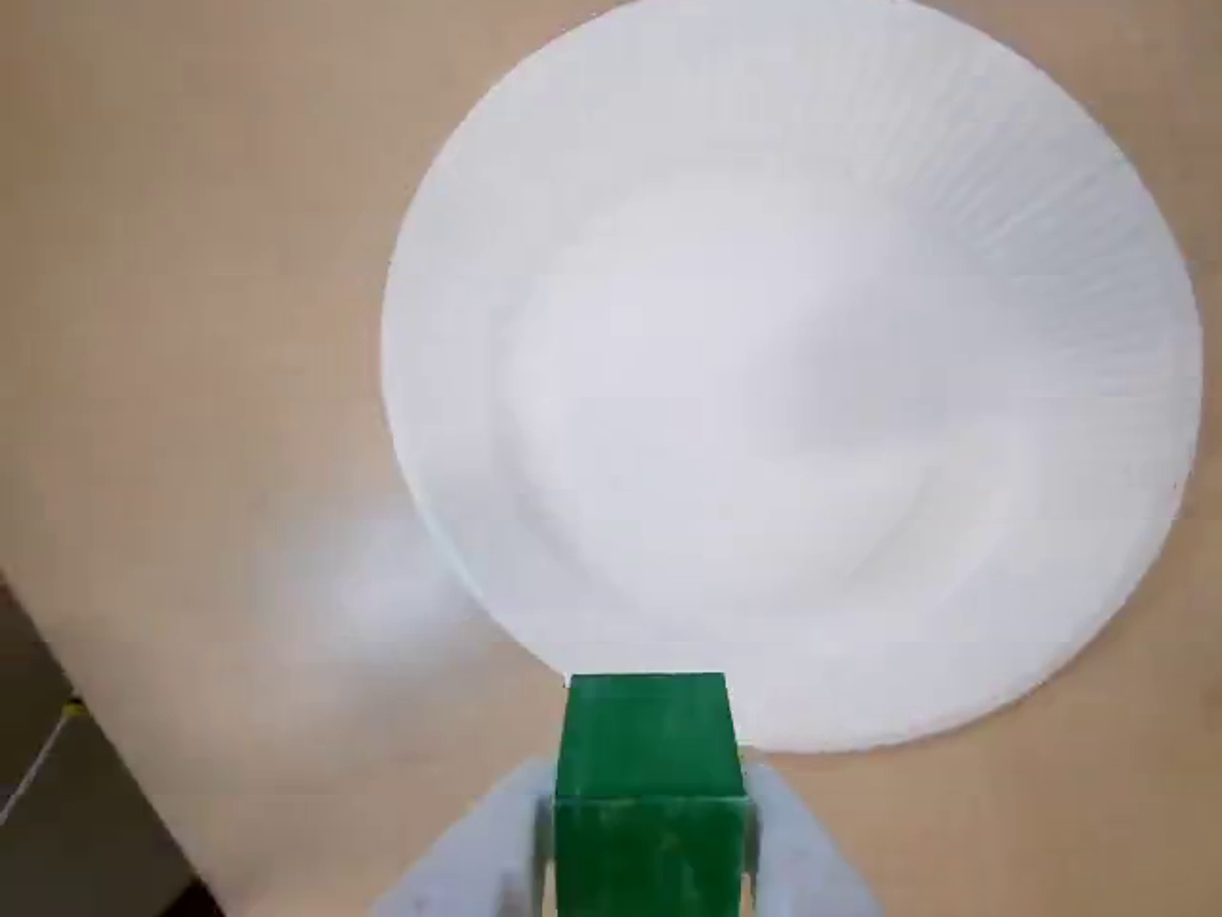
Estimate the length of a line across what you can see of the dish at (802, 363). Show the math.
Real size ≈ 18.0 cm
Edge pixels: (382, 376), (1201, 376)
Size in the image = 1201 − 382 = 819 px
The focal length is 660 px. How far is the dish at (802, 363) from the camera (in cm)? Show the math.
Distance from the camera = focal length × real size / size in the image = 660 × 18.0 / 819 = 14.5 cm
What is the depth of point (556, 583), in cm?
19.1
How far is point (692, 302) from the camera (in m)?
0.153
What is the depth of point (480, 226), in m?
0.157
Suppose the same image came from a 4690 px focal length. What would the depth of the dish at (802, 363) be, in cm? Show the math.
Distance from the camera = focal length × real size / size in the image = 4690 × 18.0 / 819 = 103.1 cm
